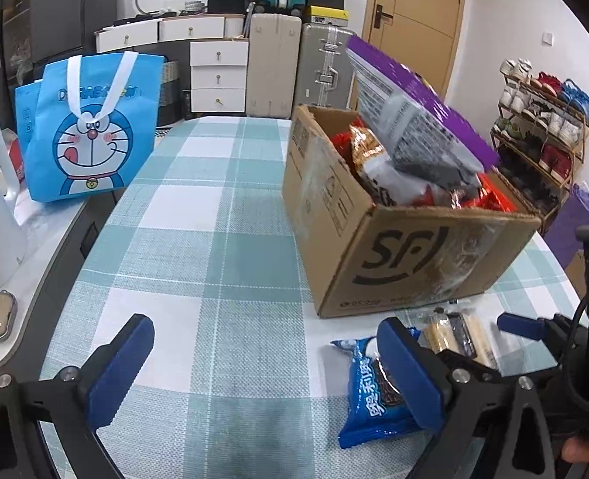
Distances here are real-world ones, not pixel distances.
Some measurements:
How much is the distance from pixel (431, 70) to pixel (310, 33)?
approximately 53.6 in
Along the optical axis, what's the offset from pixel (280, 305) to pixel (310, 33)?
approximately 45.7 in
Of pixel (266, 447) and pixel (447, 248), which is a longer way from the camera?
pixel (447, 248)
Looking at this photo, what's the depth of pixel (431, 70)?
approximately 76.8 in
Estimate the true distance between pixel (116, 80) and pixel (447, 248).
approximately 20.4 in
Say which is more distant from the camera: pixel (449, 198) or pixel (116, 80).
pixel (116, 80)
Could you work out the distance between pixel (266, 447) and pixel (449, 198)?
approximately 7.7 in
